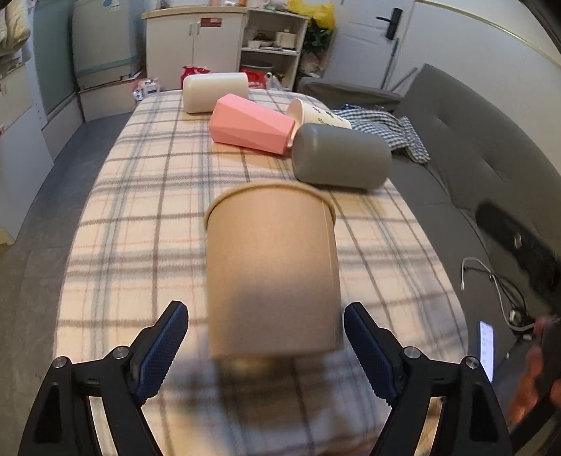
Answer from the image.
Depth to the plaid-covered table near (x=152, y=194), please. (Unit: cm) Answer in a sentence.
The plaid-covered table near (x=152, y=194) lies at roughly 21.3 centimetres from the camera.
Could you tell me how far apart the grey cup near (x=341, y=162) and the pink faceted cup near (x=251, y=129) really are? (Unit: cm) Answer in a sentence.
The straight-line distance between the grey cup near (x=341, y=162) and the pink faceted cup near (x=251, y=129) is 11.0 centimetres.
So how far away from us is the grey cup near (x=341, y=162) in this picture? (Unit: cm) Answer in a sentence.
The grey cup near (x=341, y=162) appears at a camera distance of 23.4 centimetres.
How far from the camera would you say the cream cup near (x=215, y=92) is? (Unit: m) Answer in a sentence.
The cream cup near (x=215, y=92) is at a depth of 0.309 metres.
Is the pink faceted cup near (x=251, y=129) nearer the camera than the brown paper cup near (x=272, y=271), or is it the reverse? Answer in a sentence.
Checking the pink faceted cup near (x=251, y=129) against the brown paper cup near (x=272, y=271), the one with less depth is the brown paper cup.
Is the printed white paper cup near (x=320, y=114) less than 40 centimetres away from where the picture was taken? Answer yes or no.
yes
